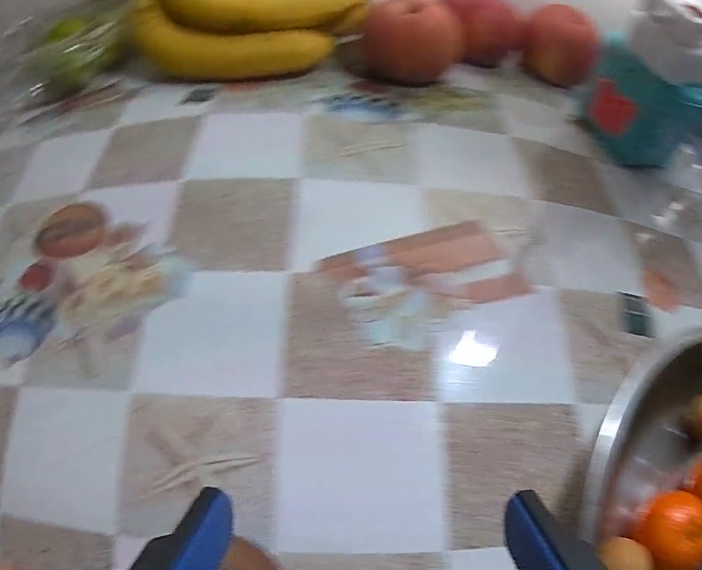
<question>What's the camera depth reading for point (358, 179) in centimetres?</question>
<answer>24.6 cm</answer>
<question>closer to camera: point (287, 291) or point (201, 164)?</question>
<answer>Point (287, 291)</answer>
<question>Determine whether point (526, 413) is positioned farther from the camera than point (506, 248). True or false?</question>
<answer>False</answer>
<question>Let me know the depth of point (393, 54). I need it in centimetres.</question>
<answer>28.2 cm</answer>
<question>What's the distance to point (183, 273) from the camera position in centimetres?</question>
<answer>20.7 cm</answer>
